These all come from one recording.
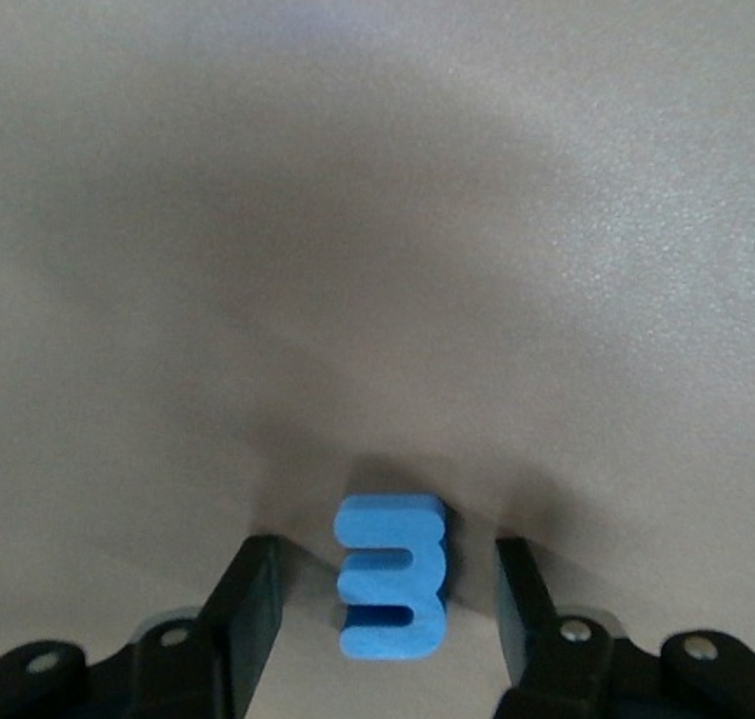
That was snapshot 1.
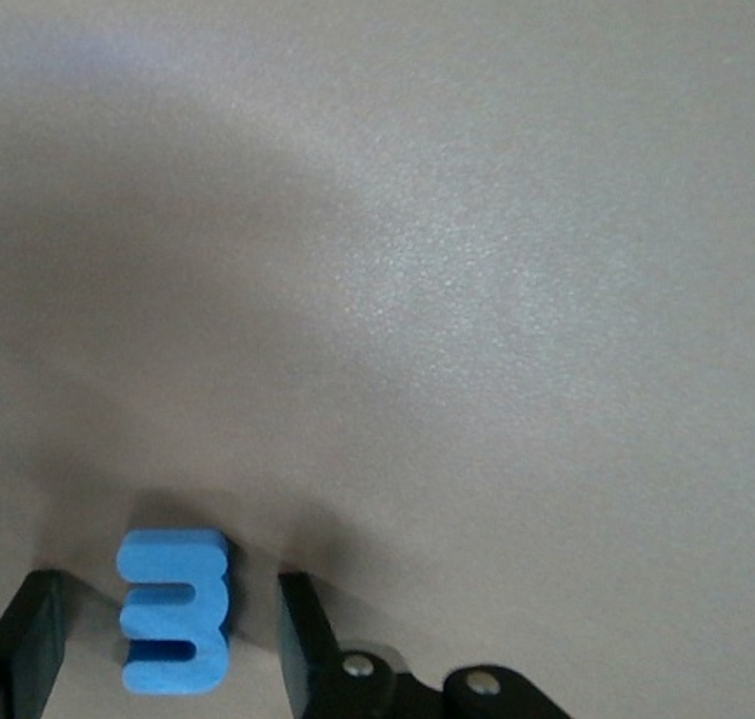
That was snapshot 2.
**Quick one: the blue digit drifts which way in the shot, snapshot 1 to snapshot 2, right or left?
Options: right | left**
left

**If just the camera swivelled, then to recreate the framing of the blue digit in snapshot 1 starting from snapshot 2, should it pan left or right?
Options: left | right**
left

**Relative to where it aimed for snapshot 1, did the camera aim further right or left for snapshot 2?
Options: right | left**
right

